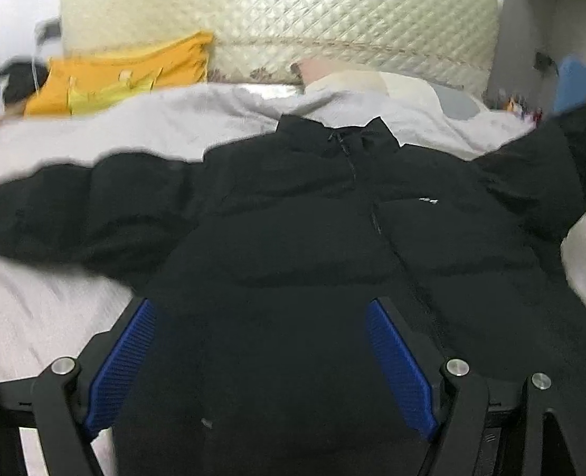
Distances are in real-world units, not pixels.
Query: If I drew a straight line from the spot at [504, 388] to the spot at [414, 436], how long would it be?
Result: 143 millimeters.
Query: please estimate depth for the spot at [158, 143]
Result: 517 millimeters.
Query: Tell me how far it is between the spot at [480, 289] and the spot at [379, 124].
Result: 377 millimeters.
